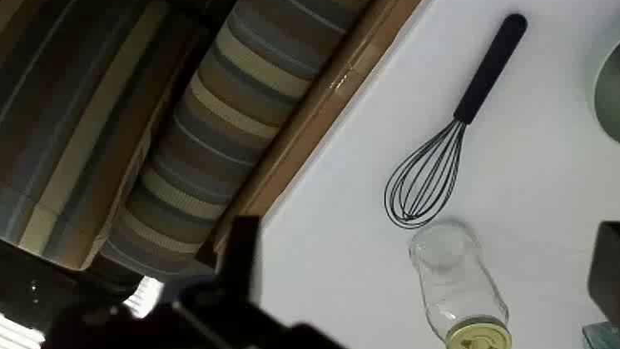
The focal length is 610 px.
Prompt: Estimate depth: the whisk located at <428, 159>. I need it in cm.
Response: 71.5 centimetres

Prompt: Depth-wise, the white tray located at <331, 277> or point <47, 135>: which comes first?
Response: point <47, 135>

Prompt: Give the 3D distance separating the whisk located at <428, 159> and the jar located at <455, 281>. I need it in cm.
Response: 14.5 centimetres

Prompt: Say how far point <280, 86> is from the gold lid located at <479, 342>. I need it in cm.
Response: 36.0 centimetres

